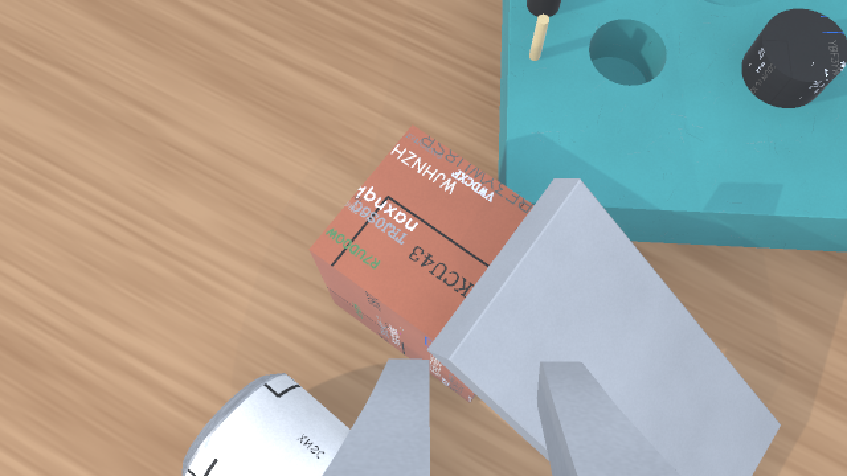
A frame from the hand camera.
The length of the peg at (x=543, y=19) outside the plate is 2.6 centimetres.
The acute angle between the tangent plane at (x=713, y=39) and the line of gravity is 90°.
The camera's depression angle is 71°.
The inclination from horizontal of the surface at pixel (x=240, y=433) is 5°.
